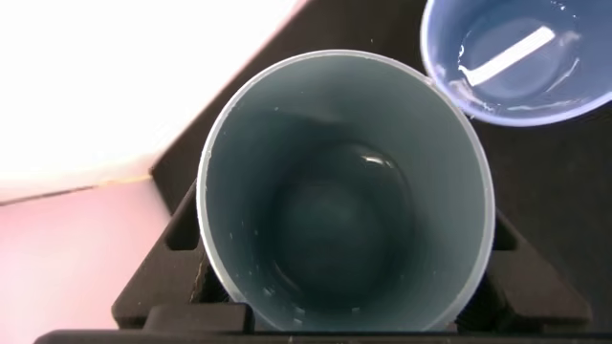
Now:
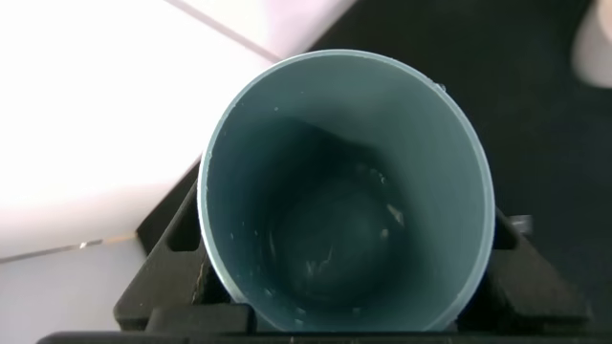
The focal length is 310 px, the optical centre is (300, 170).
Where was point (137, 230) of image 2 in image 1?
[150, 172]
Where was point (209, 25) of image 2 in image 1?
out of view
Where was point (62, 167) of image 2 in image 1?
[24, 71]
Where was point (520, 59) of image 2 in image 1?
out of view
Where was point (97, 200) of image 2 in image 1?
[92, 128]
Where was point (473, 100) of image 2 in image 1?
out of view
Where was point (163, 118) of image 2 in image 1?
out of view
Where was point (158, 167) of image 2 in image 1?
[178, 82]
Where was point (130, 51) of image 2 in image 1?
out of view
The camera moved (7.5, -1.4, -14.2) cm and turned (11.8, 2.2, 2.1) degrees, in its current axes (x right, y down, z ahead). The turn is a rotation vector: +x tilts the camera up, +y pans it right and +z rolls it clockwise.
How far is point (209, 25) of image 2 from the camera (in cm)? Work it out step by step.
Match in image 1: out of view, so can't triangulate
Estimated depth ≈ 31.9 cm
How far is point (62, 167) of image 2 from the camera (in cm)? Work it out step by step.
Match in image 1: (24, 71)
Lens distortion: small
Corrected for the turn = (24, 71) rotated by (-11.8, -2.2, -2.1) degrees = (11, 146)
Disparity in x = 11 − 62 = -51 px
Pixels from centre = 11 − 300 = -289 px
Depth = (focal length × move right − pixels from centre × move ahead) ÷ disparity = (310 × 7.5 − (-289) × (-14.2)) ÷ (-51) = (2325 − 4103.8) ÷ (-51) = -1778.8 ÷ (-51) = 34.9 cm
